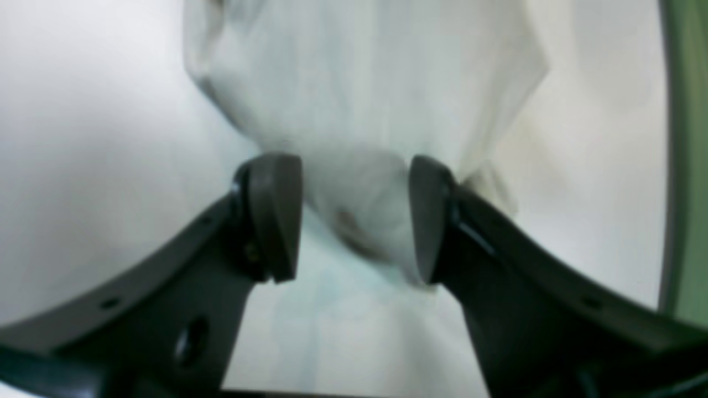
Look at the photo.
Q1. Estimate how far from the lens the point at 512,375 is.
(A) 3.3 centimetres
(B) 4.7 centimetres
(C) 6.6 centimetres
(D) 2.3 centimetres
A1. C

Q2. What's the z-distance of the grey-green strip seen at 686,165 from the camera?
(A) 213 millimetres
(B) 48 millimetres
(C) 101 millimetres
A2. A

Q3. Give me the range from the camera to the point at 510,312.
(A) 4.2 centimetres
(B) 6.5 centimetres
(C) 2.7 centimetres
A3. B

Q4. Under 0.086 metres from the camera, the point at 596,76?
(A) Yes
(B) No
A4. B

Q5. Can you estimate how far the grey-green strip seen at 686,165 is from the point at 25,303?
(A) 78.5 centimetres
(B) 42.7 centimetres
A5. B

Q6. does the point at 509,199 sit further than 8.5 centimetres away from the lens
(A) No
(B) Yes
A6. B

